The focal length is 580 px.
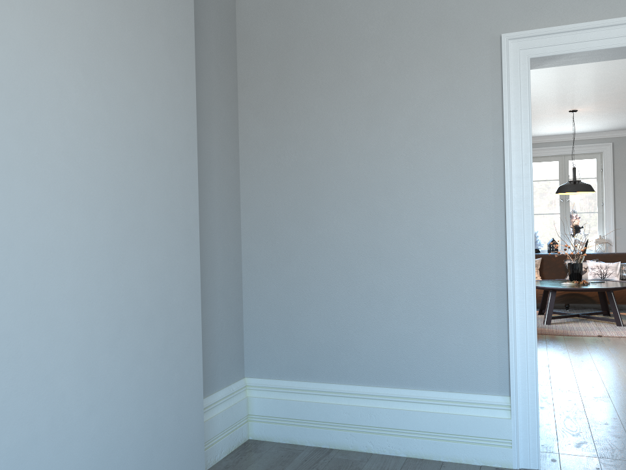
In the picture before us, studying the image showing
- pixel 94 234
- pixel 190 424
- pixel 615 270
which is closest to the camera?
pixel 94 234

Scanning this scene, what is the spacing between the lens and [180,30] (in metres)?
2.45

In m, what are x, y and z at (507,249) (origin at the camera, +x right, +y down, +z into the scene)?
(0.98, 0.08, 2.92)

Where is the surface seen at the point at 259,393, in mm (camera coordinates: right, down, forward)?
(-318, 942, 3441)

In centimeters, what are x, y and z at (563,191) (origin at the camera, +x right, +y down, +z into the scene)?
(321, -56, 740)

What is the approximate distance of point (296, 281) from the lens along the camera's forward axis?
338 cm

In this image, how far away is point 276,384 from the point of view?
3.41 meters

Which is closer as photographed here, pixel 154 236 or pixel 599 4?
pixel 154 236

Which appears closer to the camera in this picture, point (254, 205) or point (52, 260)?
point (52, 260)

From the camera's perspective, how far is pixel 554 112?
758cm

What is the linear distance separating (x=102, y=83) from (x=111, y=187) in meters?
0.36

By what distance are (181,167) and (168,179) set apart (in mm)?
111

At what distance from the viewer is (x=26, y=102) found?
169 cm

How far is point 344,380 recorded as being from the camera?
3.28 m

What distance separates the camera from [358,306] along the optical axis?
128 inches

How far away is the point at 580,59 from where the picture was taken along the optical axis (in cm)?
294

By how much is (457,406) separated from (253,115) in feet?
6.62

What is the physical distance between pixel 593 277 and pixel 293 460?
6866 millimetres

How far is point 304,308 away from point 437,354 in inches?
31.3

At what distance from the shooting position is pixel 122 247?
207cm

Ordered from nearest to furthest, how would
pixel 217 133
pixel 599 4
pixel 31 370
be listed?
pixel 31 370 < pixel 599 4 < pixel 217 133

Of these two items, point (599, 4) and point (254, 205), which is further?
point (254, 205)

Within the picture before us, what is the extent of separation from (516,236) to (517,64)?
87 cm
